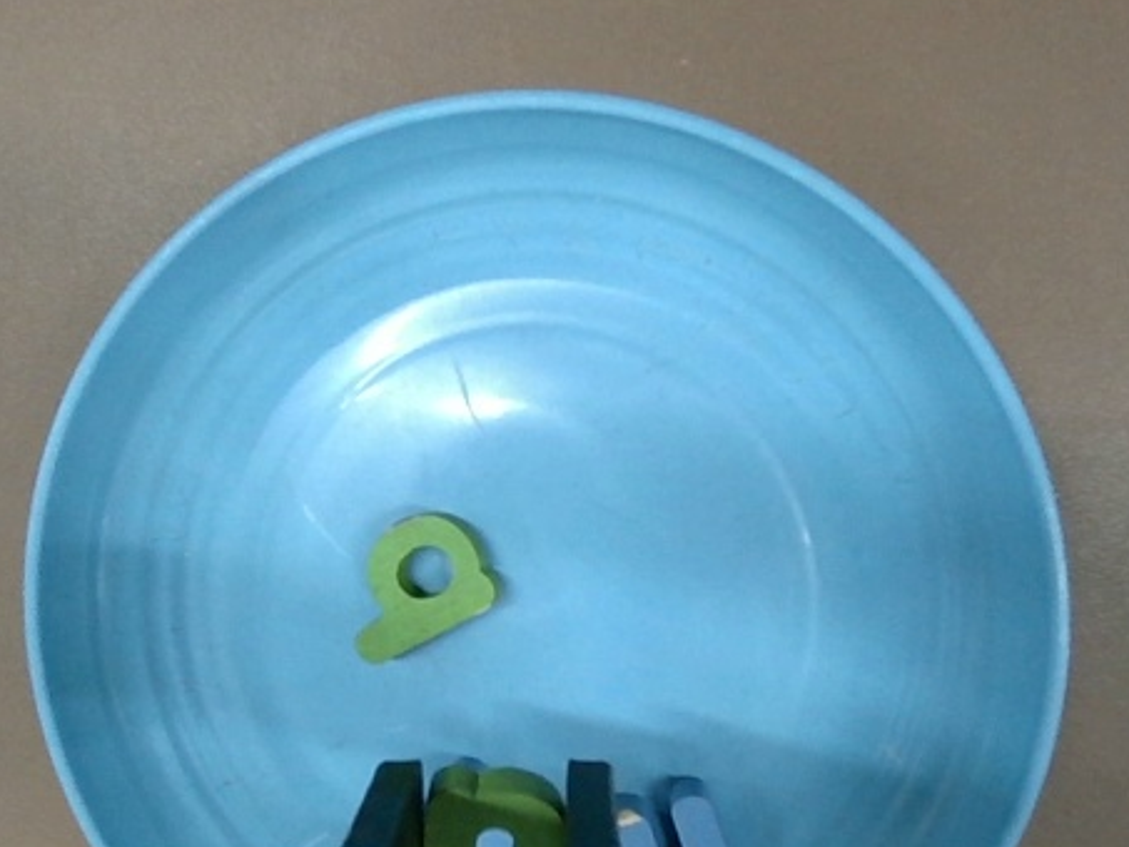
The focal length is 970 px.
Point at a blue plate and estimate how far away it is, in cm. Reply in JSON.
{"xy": [589, 327], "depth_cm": 19.3}
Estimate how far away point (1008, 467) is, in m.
0.17
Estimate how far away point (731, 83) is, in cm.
19.3
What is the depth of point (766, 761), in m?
0.20
